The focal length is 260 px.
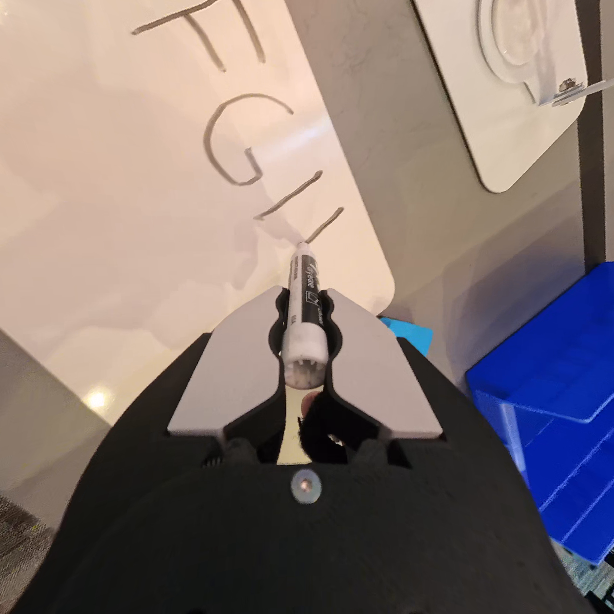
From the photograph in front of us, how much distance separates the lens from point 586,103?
10.78 inches

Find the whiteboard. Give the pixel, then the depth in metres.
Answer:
[99,166], 0.137 metres

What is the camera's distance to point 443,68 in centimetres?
20.0

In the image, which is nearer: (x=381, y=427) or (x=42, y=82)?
(x=381, y=427)

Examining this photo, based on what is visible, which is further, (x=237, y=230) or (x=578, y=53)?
(x=578, y=53)

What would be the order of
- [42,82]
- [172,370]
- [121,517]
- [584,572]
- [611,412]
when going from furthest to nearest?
[584,572] → [611,412] → [42,82] → [172,370] → [121,517]

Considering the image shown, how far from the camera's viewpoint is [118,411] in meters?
0.16

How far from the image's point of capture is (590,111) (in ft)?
0.91

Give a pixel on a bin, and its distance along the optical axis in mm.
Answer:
(548, 381), 229 mm

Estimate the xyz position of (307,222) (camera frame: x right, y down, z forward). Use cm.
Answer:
(0.0, -6.1, 18.6)

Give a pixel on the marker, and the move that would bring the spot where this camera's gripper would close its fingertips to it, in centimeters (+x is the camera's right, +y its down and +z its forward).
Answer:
[304, 315], offset (0.0, 1.2, -4.4)

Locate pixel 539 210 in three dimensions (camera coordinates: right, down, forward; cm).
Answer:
(25.2, -10.4, 28.0)

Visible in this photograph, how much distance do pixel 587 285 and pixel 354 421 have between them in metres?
0.42

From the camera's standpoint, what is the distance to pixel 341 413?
0.07 m

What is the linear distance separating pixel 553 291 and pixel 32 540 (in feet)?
4.95

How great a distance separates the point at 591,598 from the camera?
40.01 inches

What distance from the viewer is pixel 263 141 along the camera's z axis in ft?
0.54

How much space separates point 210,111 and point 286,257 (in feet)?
0.32

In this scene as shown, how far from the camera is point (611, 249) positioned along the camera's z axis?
1.148 feet

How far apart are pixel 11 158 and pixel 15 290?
0.211 ft
